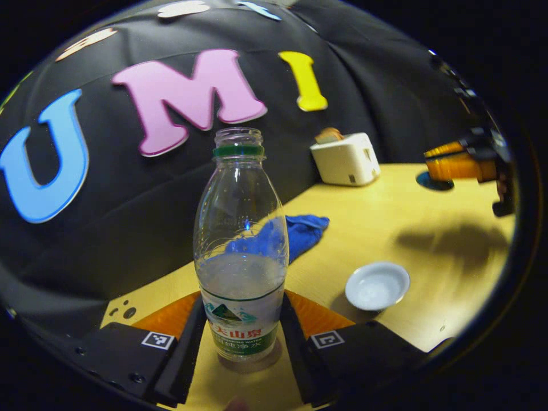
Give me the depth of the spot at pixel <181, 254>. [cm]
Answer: 43.6 cm
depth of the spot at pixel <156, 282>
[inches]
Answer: 15.1 in
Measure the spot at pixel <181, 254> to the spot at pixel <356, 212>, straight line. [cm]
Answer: 47.0 cm
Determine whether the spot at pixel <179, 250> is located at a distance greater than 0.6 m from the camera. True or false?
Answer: false
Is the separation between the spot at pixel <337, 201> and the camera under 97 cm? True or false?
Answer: true
